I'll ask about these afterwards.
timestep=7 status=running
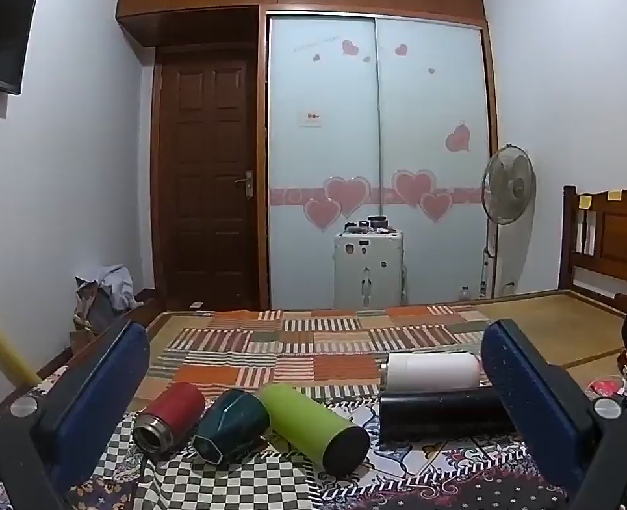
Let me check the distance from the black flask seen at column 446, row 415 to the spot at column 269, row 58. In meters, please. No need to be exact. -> 2.4 m
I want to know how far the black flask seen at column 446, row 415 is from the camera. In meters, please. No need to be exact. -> 0.4 m
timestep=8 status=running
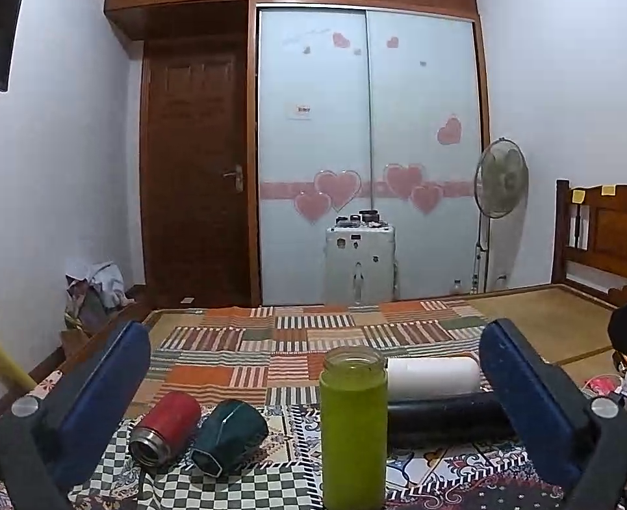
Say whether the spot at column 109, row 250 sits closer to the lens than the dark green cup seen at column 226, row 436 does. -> Nope
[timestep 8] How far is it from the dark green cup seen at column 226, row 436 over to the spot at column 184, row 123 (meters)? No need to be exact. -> 2.8 m
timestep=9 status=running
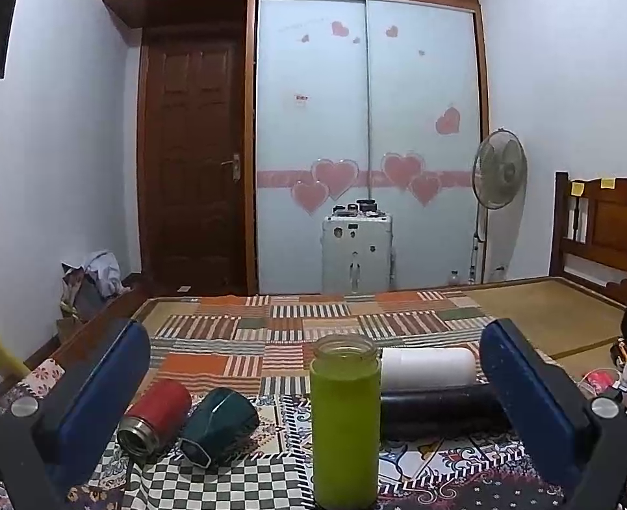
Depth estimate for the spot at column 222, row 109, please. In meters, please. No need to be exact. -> 2.8 m
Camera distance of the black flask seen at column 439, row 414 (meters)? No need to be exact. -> 0.4 m
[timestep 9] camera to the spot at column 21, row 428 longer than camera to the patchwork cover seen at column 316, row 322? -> Nope
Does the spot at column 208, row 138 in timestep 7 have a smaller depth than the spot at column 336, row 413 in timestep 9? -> Nope
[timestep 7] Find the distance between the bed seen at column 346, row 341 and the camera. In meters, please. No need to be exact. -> 1.3 m
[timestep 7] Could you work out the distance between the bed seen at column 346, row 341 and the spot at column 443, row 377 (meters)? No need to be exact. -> 0.8 m
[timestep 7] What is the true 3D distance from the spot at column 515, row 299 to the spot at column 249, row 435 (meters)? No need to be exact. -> 1.6 m
